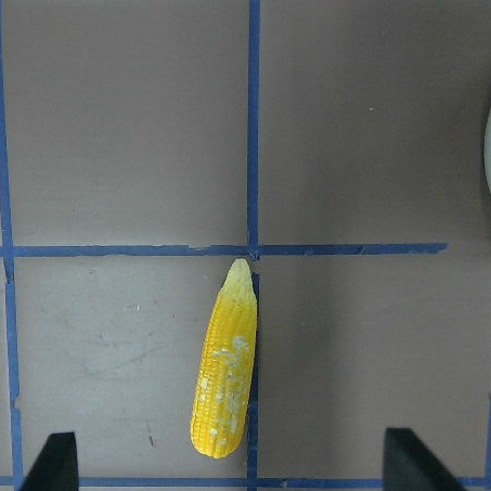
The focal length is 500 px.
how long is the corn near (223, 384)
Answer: I make the corn near (223, 384) about 18.3 cm.
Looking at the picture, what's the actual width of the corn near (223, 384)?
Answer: Just about 4.7 cm.
